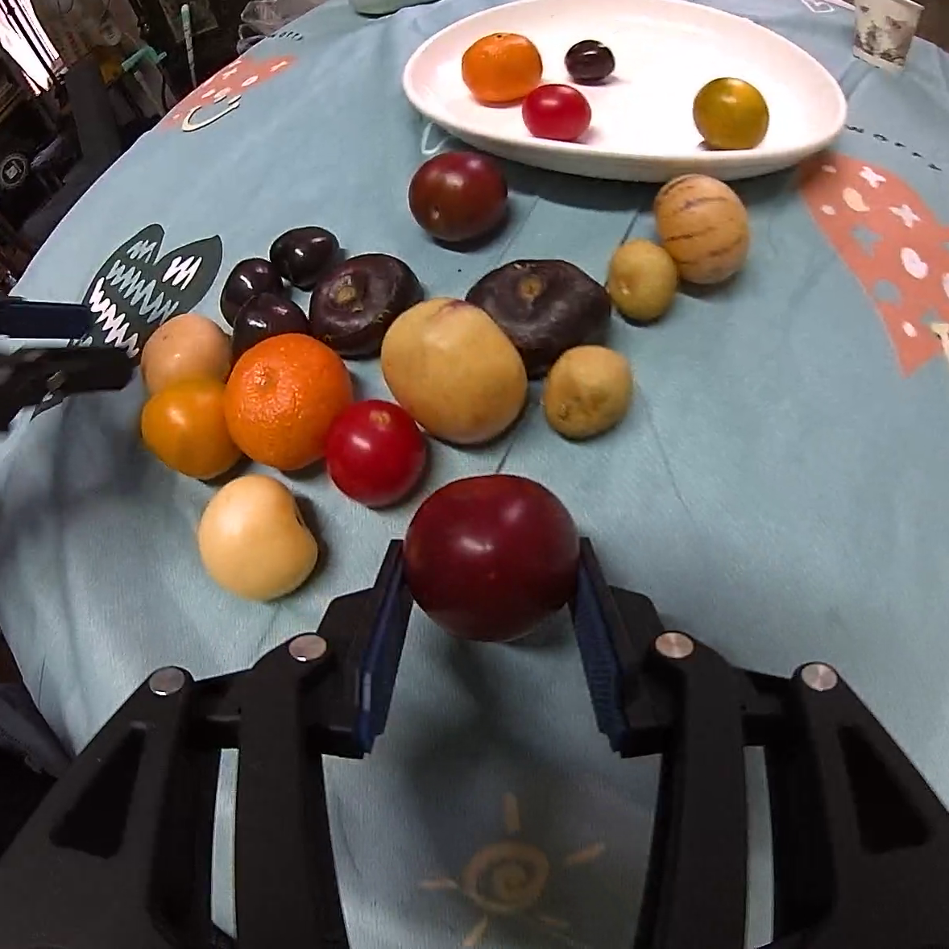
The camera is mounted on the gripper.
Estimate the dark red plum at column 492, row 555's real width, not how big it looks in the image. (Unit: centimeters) 3.8 centimeters, roughly.
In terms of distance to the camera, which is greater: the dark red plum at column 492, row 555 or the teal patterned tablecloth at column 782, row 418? The teal patterned tablecloth is further.
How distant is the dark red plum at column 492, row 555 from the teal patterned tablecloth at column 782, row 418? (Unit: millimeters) Roughly 115 millimeters in a straight line.
